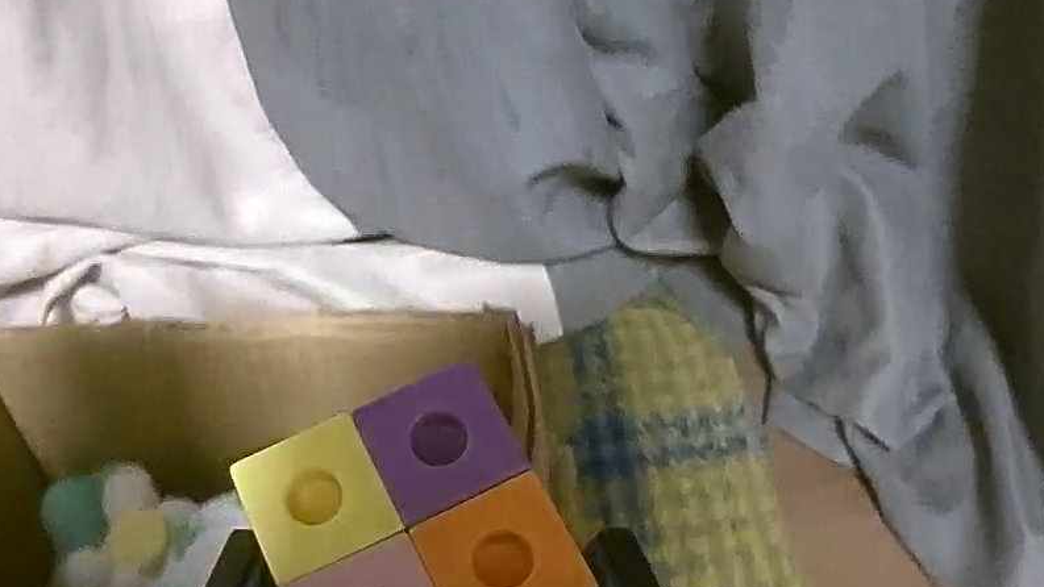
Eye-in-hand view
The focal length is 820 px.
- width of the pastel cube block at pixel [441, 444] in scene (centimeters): 1.9
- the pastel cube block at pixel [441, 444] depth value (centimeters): 11.5
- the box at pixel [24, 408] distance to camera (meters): 0.327
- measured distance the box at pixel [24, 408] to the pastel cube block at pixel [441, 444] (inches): 11.0
